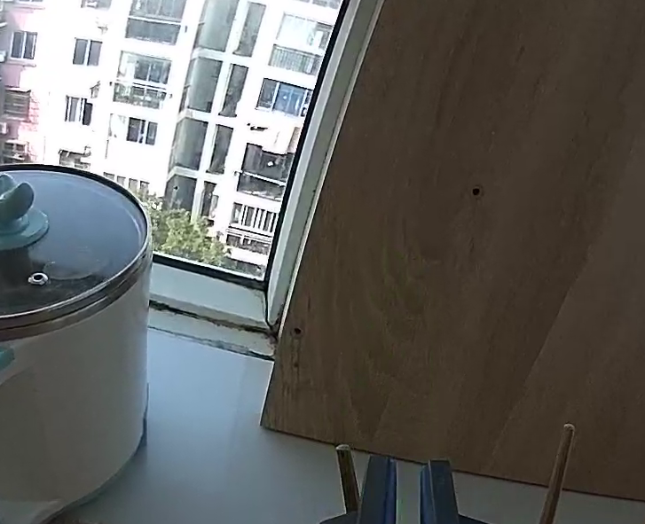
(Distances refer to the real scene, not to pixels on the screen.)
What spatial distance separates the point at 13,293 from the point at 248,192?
27.0 centimetres

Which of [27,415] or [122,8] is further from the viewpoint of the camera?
[122,8]

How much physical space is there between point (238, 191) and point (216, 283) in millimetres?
87

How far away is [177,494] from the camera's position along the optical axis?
1.043 ft

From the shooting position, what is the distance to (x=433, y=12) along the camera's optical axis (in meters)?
0.289

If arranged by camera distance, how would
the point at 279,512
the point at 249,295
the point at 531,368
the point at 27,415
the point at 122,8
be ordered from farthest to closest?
1. the point at 249,295
2. the point at 122,8
3. the point at 531,368
4. the point at 279,512
5. the point at 27,415

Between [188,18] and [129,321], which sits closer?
[129,321]

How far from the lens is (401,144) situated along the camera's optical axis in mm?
316

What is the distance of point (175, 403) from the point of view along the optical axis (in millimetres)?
387

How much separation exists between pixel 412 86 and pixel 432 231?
0.090 metres

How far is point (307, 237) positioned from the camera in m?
0.340

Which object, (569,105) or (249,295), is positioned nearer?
(569,105)

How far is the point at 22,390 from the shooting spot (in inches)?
8.43

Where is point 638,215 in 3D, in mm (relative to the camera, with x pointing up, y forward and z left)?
(36, 316, -205)

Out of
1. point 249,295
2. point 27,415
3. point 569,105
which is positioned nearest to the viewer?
point 27,415

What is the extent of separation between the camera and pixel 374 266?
34.1 cm

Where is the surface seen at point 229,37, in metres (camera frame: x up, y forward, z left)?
(0.179, 0.407, 0.078)

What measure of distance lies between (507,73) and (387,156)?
8.7 centimetres

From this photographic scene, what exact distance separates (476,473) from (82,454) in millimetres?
290

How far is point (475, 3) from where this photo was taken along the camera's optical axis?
284 mm

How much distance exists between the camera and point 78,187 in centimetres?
31.4

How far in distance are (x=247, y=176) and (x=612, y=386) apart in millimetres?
339

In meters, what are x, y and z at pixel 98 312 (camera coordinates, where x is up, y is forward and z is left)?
(-0.020, 0.239, 0.104)
